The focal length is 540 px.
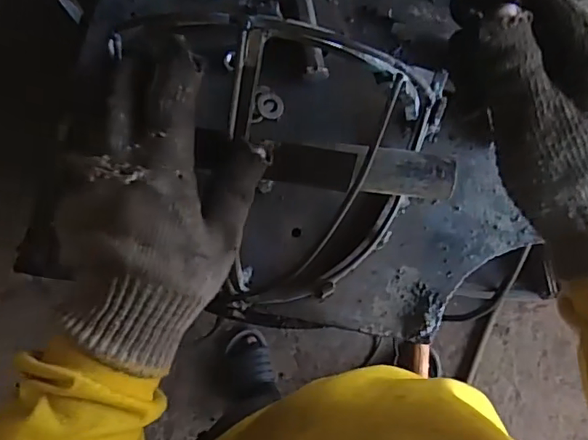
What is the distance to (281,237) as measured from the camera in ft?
1.479

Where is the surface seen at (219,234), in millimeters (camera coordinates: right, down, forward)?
(-41, 8, 298)

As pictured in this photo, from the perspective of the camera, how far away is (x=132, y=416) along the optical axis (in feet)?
0.891

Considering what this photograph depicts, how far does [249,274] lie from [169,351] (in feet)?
0.492

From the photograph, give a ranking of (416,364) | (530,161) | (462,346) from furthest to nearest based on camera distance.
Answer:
1. (462,346)
2. (416,364)
3. (530,161)

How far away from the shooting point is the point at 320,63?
45.3cm

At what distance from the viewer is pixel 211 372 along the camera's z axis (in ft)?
3.983

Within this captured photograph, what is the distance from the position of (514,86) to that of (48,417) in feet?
0.875

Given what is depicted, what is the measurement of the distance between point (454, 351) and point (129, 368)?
3.558ft

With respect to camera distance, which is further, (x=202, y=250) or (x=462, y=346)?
(x=462, y=346)

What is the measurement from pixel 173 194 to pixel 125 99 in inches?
2.51

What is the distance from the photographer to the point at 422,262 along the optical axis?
43.6 cm

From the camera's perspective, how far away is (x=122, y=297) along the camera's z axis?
0.278m

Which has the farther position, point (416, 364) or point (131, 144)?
point (416, 364)

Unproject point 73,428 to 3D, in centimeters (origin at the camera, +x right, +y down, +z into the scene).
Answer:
(-10.7, 10.1, 26.2)

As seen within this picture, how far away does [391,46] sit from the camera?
1.554 ft

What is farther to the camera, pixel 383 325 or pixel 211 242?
pixel 383 325

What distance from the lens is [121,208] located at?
0.281 metres

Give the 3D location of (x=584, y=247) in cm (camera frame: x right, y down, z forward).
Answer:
(13.6, 1.3, 25.6)

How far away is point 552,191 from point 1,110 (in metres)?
1.441

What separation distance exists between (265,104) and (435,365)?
920mm

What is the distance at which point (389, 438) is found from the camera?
0.284m

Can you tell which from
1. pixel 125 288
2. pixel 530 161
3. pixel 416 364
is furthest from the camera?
pixel 416 364
